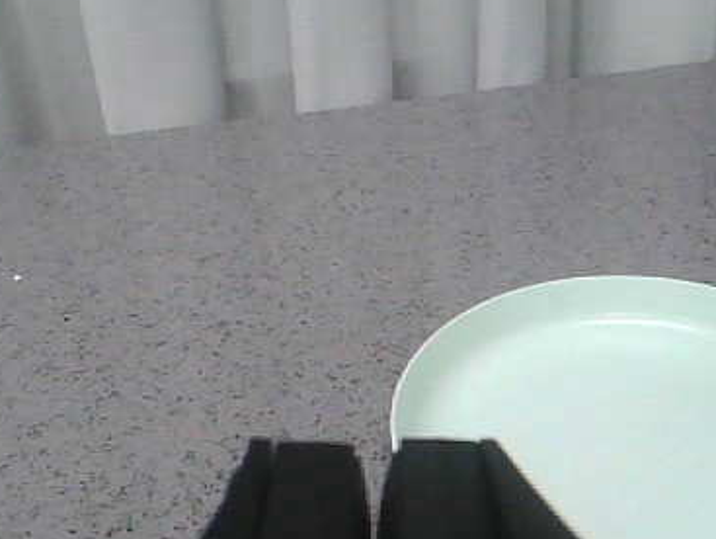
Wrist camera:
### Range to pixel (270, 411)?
39.8 cm

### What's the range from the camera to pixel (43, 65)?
68.0 cm

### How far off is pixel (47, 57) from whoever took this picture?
67.8 cm

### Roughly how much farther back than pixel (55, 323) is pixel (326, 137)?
16.2 cm

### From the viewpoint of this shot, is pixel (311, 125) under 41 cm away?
No

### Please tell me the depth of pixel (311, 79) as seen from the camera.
65.7 cm

